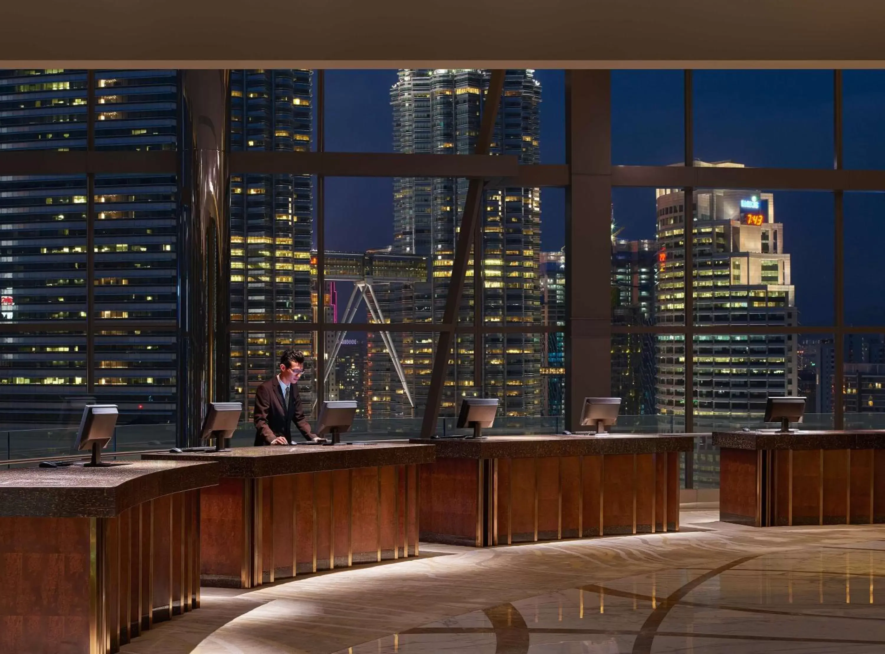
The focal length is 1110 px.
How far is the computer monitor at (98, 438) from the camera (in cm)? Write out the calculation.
Edges: (100, 404), (90, 466)
Real size ≈ 37.1 cm
Apparent size = sqrt((100 - 90)^2 + (466 - 404)^2) = 63 px
Depth = focal length * real size / apparent size = 1110 * 37.1 / 63 = 653.7 cm
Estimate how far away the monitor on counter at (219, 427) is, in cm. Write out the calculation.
Edges: (228, 402), (214, 451)
Real size ≈ 35.5 cm
Apparent size = sqrt((228 - 214)^2 + (451 - 402)^2) = 51 px
Depth = focal length * real size / apparent size = 1110 * 35.5 / 51 = 772.6 cm
